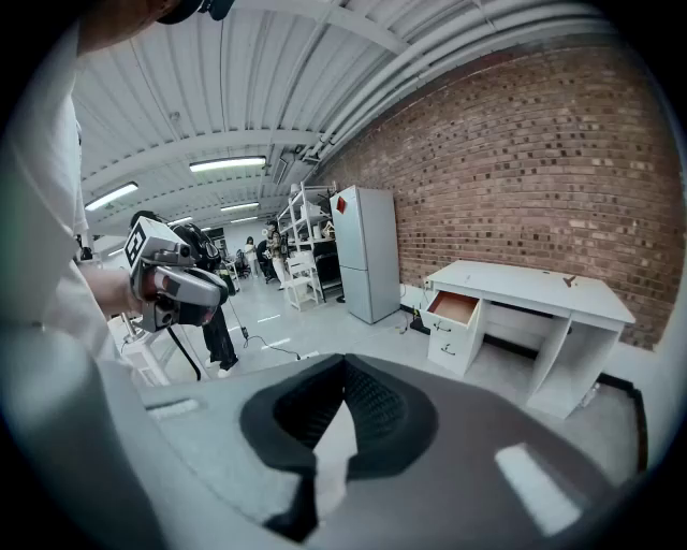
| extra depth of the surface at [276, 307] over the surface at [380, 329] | 1.04 m |
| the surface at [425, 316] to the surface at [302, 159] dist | 3.29 m |
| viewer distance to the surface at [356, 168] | 2.22 m |
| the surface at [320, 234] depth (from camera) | 3.11 m |
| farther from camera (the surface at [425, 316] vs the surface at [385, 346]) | the surface at [385, 346] |
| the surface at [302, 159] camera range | 2.67 m |
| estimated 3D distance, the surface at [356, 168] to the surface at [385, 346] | 2.47 m |
